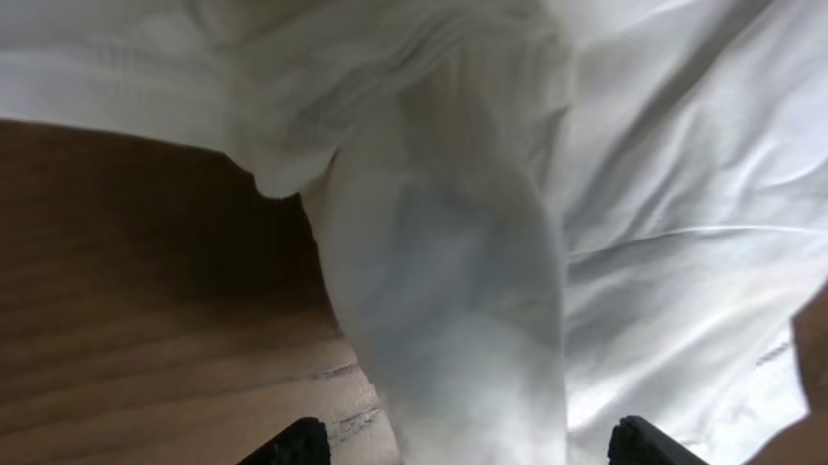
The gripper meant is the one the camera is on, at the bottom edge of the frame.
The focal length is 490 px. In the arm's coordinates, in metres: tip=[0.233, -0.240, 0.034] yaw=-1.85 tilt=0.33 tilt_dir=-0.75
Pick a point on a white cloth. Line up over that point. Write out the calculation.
White cloth: pixel (599, 194)
Going straight down, the gripper lands at: (454, 399)
Gap right in the image ≈ 0.040 m
Gap up in the image ≈ 0.048 m
Image right, in the arm's axes = (cos(yaw), sin(yaw)) = (cos(-1.85), sin(-1.85)) = (-0.276, -0.961)
Image up, in the arm's axes = (-sin(yaw), cos(yaw)) = (0.961, -0.276)
Move = gap right * image right + gap up * image up = 0.040 * (-0.276, -0.961) + 0.048 * (0.961, -0.276) = (0.035, -0.052) m
New position = tip + move = (0.233, -0.240) + (0.035, -0.052) = (0.268, -0.292) m
Length of the move = sqrt(0.035^2 + (-0.052)^2) = 0.063 m
Already lined up (within 0.02 m)? 0.063 >= 0.02, so no
